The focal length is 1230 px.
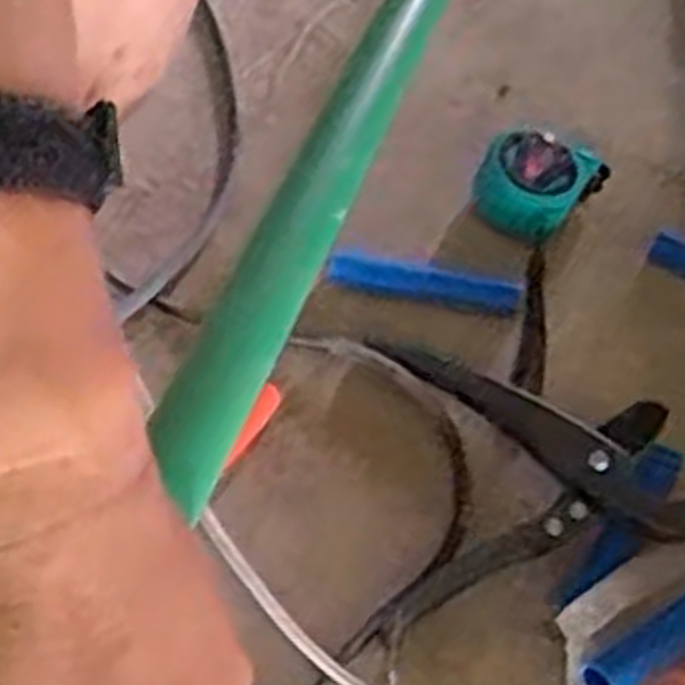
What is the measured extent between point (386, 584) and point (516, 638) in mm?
65

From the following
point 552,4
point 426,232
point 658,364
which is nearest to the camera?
point 658,364

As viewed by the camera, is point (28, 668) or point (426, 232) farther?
point (426, 232)

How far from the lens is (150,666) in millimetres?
261

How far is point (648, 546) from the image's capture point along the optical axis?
0.584 meters

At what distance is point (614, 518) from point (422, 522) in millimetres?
92

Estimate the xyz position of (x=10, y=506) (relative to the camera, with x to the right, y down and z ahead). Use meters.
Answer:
(-0.068, 0.033, 0.249)

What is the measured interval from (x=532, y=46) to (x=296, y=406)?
30.6cm

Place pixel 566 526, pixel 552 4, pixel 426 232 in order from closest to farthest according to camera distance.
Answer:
pixel 566 526 < pixel 426 232 < pixel 552 4

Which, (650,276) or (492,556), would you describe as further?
(650,276)

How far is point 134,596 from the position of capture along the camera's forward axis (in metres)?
0.263

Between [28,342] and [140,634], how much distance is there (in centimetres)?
6.7

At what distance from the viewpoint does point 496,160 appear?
70.2cm

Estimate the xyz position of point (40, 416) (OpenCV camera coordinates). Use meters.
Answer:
(-0.062, 0.015, 0.250)

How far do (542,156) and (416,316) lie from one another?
11.5 centimetres

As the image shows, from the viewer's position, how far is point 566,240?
28.09 inches

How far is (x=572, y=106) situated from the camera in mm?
770

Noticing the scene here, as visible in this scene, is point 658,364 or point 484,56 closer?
point 658,364

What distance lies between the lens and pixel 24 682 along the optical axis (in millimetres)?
244

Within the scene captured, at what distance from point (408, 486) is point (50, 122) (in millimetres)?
390

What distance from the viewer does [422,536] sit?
0.604m

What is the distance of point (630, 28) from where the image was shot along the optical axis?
796 millimetres

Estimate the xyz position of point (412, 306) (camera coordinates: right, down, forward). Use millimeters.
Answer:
(39, -20, 688)
